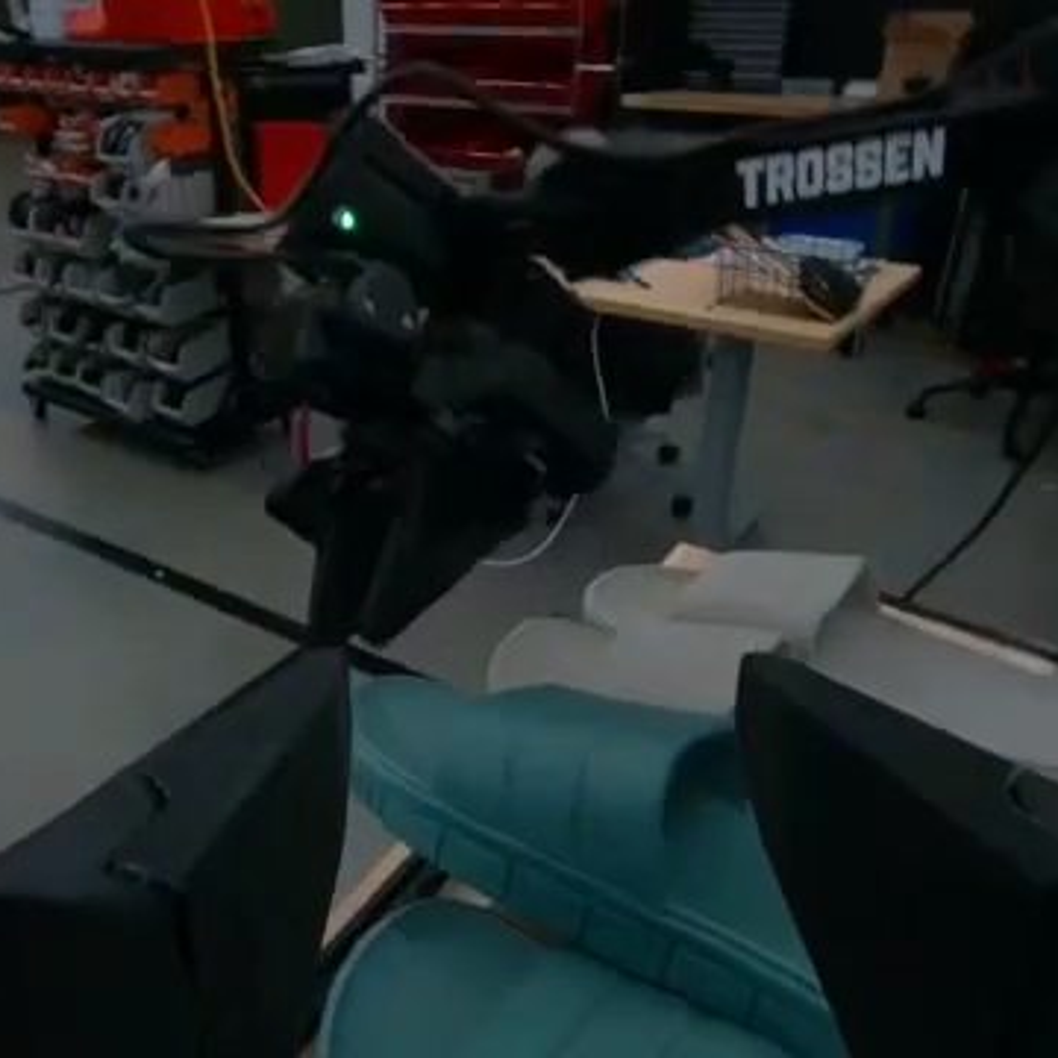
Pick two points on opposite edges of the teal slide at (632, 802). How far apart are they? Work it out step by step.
Physical size ~ 7.8 cm
Endpoints: (566, 941), (677, 711)
Size in pixels = sqrt((677 - 566)**2 + (941 - 711)**2) = 255 px
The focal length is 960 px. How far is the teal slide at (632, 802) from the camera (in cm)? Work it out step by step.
Distance = focal length * physical size / size in pixels = 960 * 7.8 / 255 = 29.4 cm
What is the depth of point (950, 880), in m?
0.067
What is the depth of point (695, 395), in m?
3.144
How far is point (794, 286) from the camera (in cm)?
191.4
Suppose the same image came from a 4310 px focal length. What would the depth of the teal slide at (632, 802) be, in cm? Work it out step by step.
Distance = focal length * physical size / size in pixels = 4310 * 7.8 / 255 = 131.8 cm
